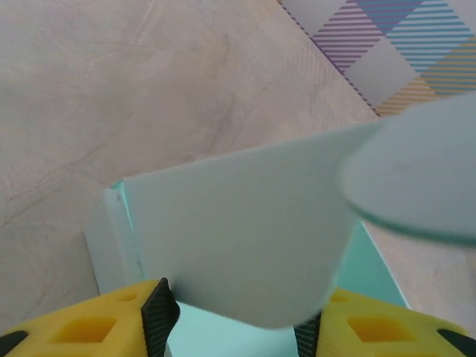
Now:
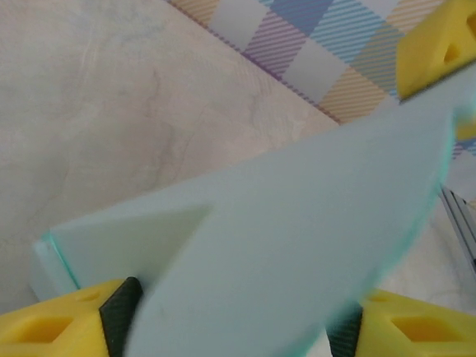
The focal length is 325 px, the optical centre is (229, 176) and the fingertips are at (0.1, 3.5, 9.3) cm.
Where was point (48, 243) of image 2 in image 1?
[117, 193]
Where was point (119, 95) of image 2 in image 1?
[190, 50]
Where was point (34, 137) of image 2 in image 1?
[105, 72]
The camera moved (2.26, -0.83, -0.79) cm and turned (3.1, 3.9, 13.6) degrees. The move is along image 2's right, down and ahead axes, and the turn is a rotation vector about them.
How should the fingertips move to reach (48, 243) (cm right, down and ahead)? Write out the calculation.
Match in image 1: (117, 193)
Lens distortion: small
Without the rotation = (117, 193) rotated by (-3.1, -3.9, -13.6) degrees = (101, 241)
Parallax in x = 101 - 48 = 53 px
Pixels from centre = 101 - 229 = -128 px
Depth = (focal length · move right - pixels from centre · move ahead) / parallax = (325 · 2.26 - (-128) · (-0.79)) / 53 = (734.5 - 101.12) / 53 = 633.38 / 53 = 12.0 cm
Right of the camera = (x - centre x) · depth / focal length = (48 - 229) · 12.0 / 325 = -6.7 cm
Down from the camera = (y - centre y) · depth / focal length = (243 - 176) · 12.0 / 325 = 2.5 cm
Offset = (right, down, depth) - fingertips = (-6.7, 2.5, 12.0) - (0.1, 3.5, 9.3) = (-6.8, -1.0, 2.7) cm
Between the fingers? no
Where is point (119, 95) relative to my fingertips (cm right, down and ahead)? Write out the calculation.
Match in image 1: (190, 50)
Lens distortion: small
Without the rotation = (190, 50) rotated by (-3.1, -3.9, -13.6) degrees = (142, 83)
Parallax in x = 142 - 119 = 23 px
Pixels from centre = 142 - 229 = -87 px
Depth = (focal length · move right - pixels from centre · move ahead) / parallax = (325 · 2.26 - (-87) · (-0.79)) / 23 = (734.5 - 68.73) / 23 = 665.77 / 23 = 28.9 cm
Right of the camera = (x - centre x) · depth / focal length = (119 - 229) · 28.9 / 325 = -9.8 cm
Down from the camera = (y - centre y) · depth / focal length = (95 - 176) · 28.9 / 325 = -7.2 cm
Offset = (right, down, depth) - fingertips = (-9.8, -7.2, 28.9) - (0.1, 3.5, 9.3) = (-9.9, -10.7, 19.6) cm
Between the fingers? no
